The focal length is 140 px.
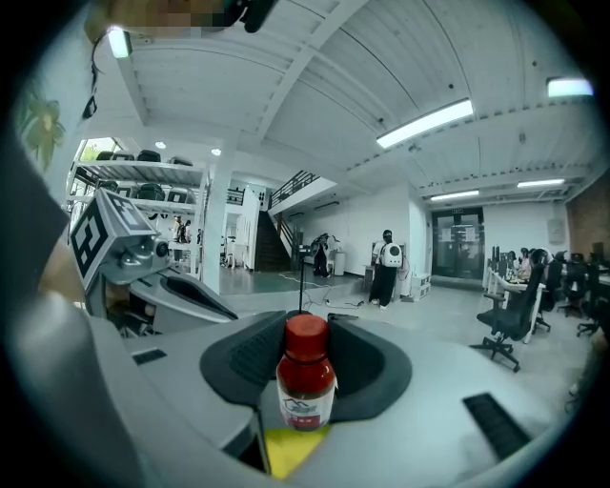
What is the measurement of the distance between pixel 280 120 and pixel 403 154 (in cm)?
218.1

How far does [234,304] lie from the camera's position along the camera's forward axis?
2079 millimetres

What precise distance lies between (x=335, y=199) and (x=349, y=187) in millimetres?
1192

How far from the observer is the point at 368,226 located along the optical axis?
157.59 inches

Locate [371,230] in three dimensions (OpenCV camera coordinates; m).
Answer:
(1.878, -0.305, 3.920)

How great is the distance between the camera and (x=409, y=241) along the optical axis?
9.881 feet

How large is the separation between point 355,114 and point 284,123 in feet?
3.49

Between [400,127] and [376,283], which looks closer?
[400,127]

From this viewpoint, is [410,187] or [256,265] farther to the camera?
[256,265]

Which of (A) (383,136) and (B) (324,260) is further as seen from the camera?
(B) (324,260)

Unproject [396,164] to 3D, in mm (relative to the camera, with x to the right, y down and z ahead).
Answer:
(1912, -1608, 2517)

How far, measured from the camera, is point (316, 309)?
2.45 m

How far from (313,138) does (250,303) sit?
3.01 meters

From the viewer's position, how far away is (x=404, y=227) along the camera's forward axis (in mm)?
3133

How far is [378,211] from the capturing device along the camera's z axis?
12.333 ft

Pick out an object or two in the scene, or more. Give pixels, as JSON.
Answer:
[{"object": "small bottle", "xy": [306, 378]}]

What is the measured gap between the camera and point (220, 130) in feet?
5.82

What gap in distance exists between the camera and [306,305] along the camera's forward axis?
2.59 metres
